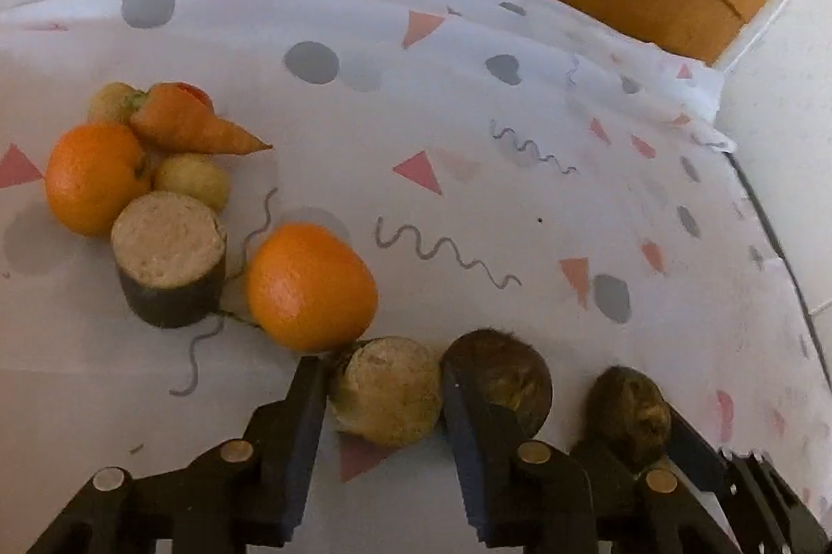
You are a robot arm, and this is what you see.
Would the carrot be cut away before the middle if you cropped the photo bit by bit from its left side?
Answer:
yes
If the picture loses rows of pixels from its bottom, does the orange at x=311, y=286 outlast the carrot?
Answer:
no
From the camera's view, which side of the orange at x=311, y=286 faces away from the dark brown taro, left or right, so a sideways reach there won't hit the dark brown taro?
Answer:
left
After the wrist spins the camera 360 degrees about its viewing axis, where does the carrot appear, left or right?
Answer:
left
Reading this photo right to left, which comes first, the orange at x=311, y=286 or the cut root chunk?
Answer:
the orange
